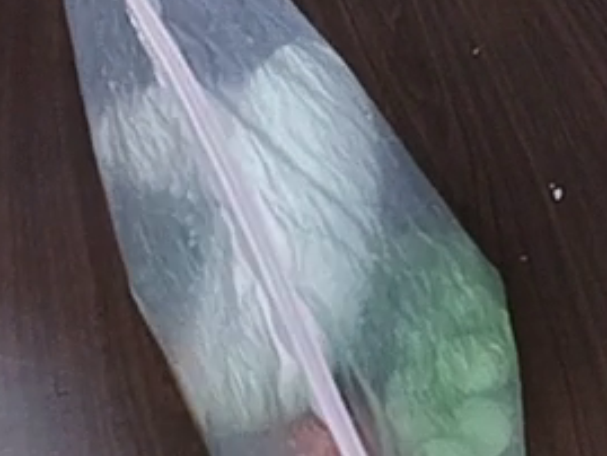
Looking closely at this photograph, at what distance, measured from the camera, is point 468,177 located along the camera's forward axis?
1.586ft

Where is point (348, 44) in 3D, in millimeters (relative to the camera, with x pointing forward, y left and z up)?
(539, -31, 132)

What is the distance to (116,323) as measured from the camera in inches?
17.48

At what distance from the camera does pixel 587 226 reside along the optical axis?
1.522ft

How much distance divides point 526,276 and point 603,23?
23.4cm

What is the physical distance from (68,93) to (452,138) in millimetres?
271

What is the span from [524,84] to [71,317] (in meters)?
0.341

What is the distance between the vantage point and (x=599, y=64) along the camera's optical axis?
527 mm

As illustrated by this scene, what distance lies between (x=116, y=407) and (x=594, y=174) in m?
0.335

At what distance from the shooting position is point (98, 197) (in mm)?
485

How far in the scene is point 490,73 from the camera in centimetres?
52.3

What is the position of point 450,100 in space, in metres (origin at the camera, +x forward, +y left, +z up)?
(0.513, -0.100, 0.088)

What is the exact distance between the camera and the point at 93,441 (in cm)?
41.1

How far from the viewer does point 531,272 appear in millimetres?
450

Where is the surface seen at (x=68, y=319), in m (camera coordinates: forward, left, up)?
(0.446, 0.142, -0.054)

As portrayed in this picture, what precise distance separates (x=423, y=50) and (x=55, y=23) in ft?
0.924

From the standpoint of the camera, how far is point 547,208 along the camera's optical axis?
47.0cm
